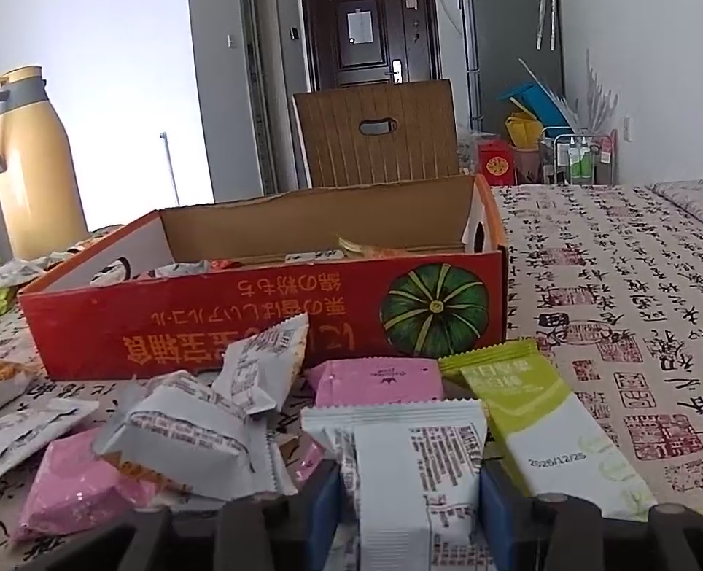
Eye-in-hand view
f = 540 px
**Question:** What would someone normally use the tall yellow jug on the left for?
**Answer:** Keeping drinks hot

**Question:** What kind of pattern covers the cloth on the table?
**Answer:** It is printed with dark calligraphy-style characters and red seal-like stamps.

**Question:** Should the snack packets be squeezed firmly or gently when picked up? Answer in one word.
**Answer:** Gently

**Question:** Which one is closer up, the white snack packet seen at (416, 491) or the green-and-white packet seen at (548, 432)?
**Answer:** the white snack packet

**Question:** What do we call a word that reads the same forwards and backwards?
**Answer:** A word that reads the same in both directions is called a palindrome.

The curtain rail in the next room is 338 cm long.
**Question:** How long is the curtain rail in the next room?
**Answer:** 338 cm

